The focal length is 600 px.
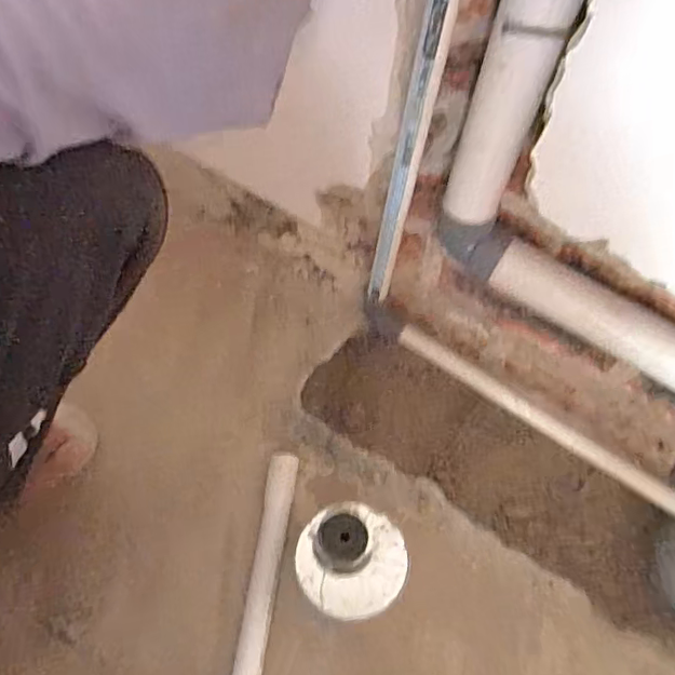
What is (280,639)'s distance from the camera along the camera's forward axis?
571mm

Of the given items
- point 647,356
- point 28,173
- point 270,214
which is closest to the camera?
point 28,173

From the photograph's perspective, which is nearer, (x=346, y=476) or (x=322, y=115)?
(x=322, y=115)

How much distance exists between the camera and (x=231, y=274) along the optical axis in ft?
2.510

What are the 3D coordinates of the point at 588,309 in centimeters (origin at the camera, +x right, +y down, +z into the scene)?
(22.9, -2.3, 56.3)

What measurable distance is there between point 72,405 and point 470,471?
476mm

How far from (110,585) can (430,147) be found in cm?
53.0

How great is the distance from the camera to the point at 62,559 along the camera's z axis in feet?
1.857

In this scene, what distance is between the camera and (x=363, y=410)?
782 millimetres

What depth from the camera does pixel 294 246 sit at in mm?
763

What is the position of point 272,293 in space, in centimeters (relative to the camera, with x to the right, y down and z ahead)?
(-8.2, -5.3, 76.3)

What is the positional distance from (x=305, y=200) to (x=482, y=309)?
0.233 meters

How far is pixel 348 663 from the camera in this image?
0.559m

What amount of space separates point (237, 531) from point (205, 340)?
0.237 m

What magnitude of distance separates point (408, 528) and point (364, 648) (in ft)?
0.414

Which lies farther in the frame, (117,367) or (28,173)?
(117,367)

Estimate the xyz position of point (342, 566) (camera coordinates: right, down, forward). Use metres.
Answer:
(0.004, 0.200, 0.508)

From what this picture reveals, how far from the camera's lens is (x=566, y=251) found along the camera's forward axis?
0.570 meters

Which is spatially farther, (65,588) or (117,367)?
(117,367)

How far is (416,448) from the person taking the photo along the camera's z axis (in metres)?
0.766

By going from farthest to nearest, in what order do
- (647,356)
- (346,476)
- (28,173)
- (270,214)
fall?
(270,214) > (346,476) > (647,356) > (28,173)

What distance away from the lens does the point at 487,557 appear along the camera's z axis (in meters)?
0.606

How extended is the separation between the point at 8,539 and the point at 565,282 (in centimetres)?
58.4
